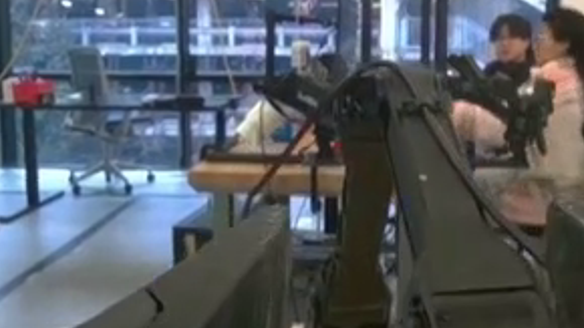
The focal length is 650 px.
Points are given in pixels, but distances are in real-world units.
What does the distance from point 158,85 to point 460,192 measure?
448.7cm

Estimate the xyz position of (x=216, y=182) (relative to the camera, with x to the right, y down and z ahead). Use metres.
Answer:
(-0.224, 0.052, 2.052)

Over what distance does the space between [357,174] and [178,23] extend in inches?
167.57

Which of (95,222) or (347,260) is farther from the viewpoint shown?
(95,222)

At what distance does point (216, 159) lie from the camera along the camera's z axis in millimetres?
2157

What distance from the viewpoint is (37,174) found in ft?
15.437

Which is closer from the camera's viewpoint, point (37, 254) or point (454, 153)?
point (454, 153)

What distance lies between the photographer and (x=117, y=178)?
16.167 feet

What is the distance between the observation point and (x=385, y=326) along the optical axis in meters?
0.692

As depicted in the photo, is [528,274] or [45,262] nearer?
[528,274]

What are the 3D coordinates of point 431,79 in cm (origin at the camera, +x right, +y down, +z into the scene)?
(9.7, -5.8, 44.0)

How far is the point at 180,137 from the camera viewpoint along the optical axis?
475.0cm

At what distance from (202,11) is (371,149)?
4235mm

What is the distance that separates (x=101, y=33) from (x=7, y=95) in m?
0.747

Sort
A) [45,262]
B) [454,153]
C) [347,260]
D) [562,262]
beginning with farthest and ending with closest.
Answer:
[45,262], [347,260], [454,153], [562,262]

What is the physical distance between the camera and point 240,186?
6.693 feet

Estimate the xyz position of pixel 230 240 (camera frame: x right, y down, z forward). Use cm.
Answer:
(-0.8, 1.0, 9.1)

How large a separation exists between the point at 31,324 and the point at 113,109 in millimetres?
1797

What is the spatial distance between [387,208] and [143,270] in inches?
123.48

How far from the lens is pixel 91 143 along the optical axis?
16.066ft

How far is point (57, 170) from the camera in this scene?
4.972 meters

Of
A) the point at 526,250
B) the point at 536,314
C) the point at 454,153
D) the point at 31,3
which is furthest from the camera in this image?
the point at 31,3

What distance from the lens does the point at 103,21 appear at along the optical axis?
468.0 centimetres
